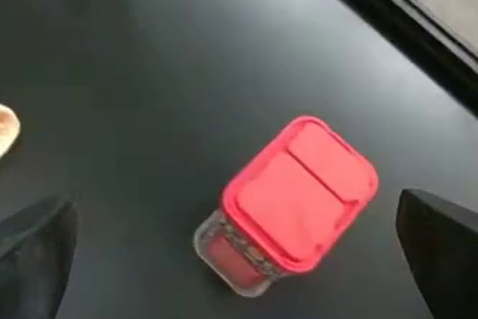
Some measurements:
Prompt: Confirm or deny: the red spice tin is wider than 2.8 cm.
Response: Yes.

Prompt: How much distance separates the camera from the red spice tin? Reply in plain English.
Response: About 20.0 cm.

